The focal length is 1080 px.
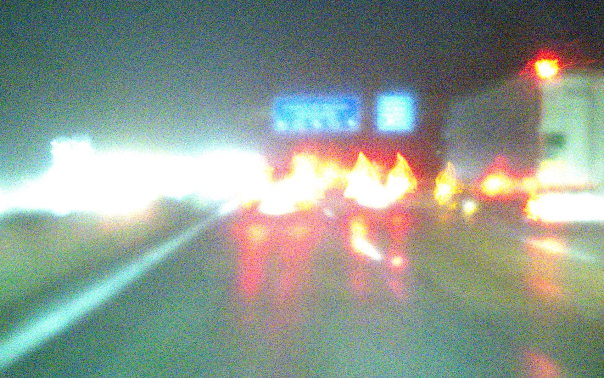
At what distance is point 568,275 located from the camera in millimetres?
24960

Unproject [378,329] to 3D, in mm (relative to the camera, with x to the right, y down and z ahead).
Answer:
(755, 1387, 10412)

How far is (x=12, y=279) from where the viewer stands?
12700 millimetres

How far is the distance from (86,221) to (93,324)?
728 centimetres

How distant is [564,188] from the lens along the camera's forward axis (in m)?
25.0

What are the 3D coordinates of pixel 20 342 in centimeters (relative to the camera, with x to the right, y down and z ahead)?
(-248, 138, 955)

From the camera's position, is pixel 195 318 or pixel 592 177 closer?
pixel 195 318

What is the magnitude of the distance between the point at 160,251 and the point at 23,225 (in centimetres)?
631

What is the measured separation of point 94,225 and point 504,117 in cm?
1086

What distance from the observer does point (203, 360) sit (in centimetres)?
884

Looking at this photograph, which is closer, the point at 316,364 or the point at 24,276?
the point at 316,364

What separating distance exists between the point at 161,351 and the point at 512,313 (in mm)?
4226

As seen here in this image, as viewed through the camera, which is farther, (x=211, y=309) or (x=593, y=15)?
(x=593, y=15)

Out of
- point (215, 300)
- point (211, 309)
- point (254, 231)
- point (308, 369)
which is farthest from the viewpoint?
point (254, 231)

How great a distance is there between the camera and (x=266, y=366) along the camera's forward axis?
334 inches

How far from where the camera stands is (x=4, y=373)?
327 inches

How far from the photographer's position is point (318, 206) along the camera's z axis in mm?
29869

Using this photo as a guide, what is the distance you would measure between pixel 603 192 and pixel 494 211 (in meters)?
11.0

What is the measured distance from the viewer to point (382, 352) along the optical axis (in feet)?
30.4

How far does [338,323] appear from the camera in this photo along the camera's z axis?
10.8m

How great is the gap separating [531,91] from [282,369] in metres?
17.8

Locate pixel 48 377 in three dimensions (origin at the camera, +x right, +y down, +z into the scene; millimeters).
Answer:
(-1862, 1414, 7994)

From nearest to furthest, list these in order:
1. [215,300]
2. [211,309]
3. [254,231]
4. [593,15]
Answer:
[211,309], [215,300], [593,15], [254,231]
